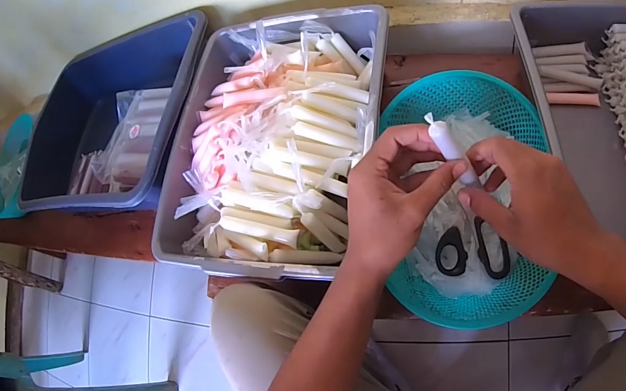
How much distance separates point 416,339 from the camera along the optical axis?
72.9 cm

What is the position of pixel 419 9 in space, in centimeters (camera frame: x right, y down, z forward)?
(16.3, -31.7, 58.3)

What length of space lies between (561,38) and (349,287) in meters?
0.487

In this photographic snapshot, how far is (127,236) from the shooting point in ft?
2.285

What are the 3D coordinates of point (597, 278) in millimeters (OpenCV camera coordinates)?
(218, 68, 238)

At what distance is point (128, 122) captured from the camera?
627mm

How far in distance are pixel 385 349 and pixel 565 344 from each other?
372 mm

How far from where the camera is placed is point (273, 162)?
494mm

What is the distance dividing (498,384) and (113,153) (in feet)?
2.750

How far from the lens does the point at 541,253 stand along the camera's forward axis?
0.885 feet

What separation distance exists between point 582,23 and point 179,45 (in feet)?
2.463

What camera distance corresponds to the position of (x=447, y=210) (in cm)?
47.4

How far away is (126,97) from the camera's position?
0.656 meters

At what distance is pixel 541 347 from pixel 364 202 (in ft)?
1.923

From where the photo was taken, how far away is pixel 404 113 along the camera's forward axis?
481 millimetres

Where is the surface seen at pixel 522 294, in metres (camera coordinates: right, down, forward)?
(0.222, 0.111, 0.366)

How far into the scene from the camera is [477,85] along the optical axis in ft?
1.479

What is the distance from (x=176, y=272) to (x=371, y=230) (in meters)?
0.822
